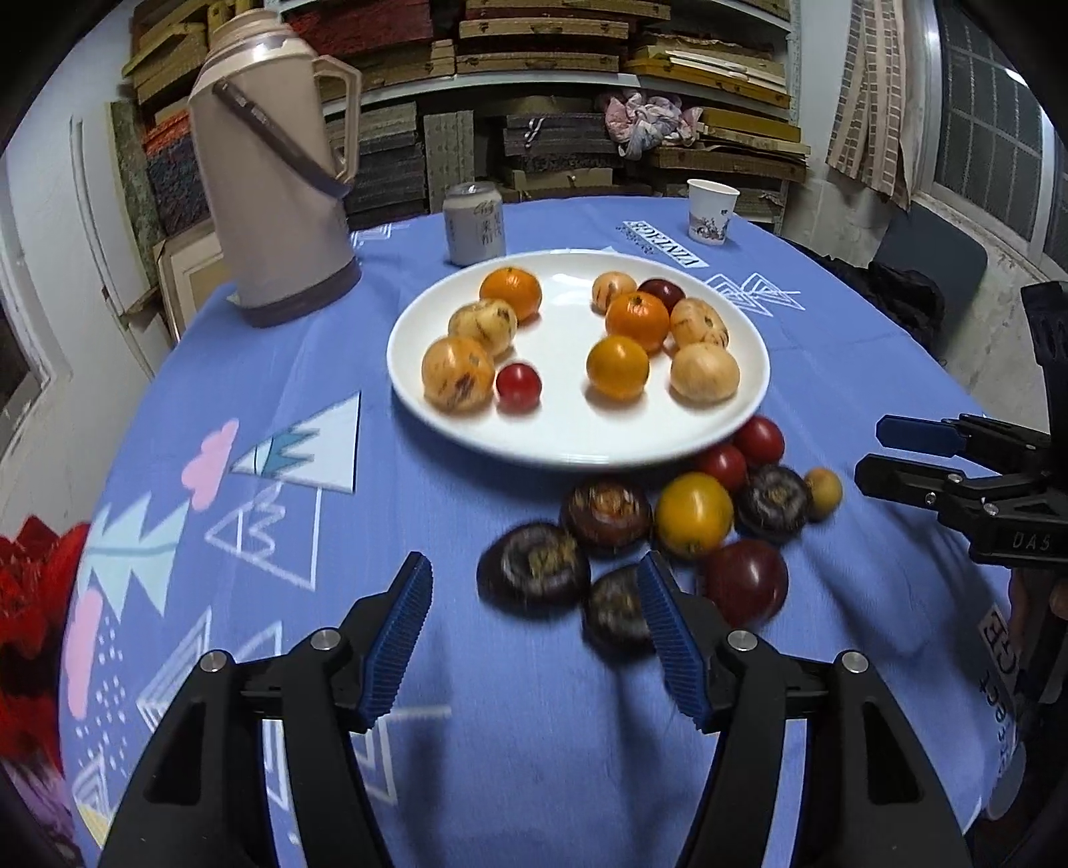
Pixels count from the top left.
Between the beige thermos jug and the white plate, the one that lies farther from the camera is the beige thermos jug.
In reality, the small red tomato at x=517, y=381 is 1.0 in wide.
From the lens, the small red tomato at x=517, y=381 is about 9.0 in away.
